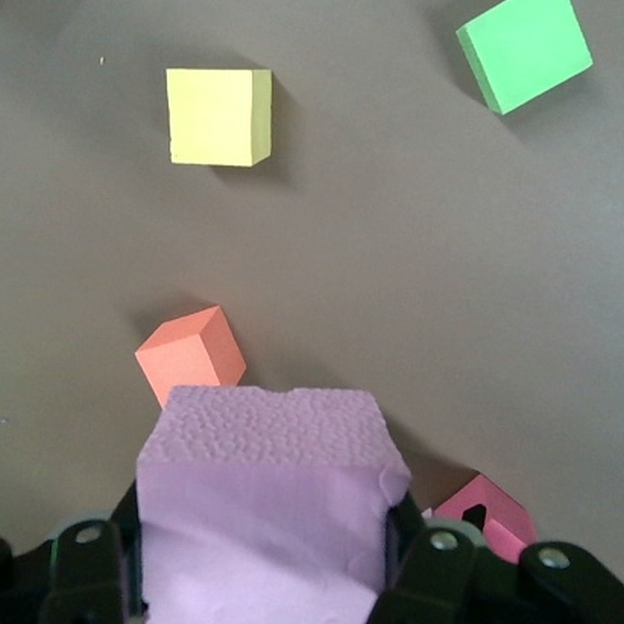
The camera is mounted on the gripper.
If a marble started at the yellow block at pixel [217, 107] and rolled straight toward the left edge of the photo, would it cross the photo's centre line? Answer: No
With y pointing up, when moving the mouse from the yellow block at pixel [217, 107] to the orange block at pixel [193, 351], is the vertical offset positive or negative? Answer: Negative
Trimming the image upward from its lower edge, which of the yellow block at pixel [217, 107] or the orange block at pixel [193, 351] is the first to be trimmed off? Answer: The orange block
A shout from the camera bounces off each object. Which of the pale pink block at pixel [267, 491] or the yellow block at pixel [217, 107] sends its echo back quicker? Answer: The pale pink block
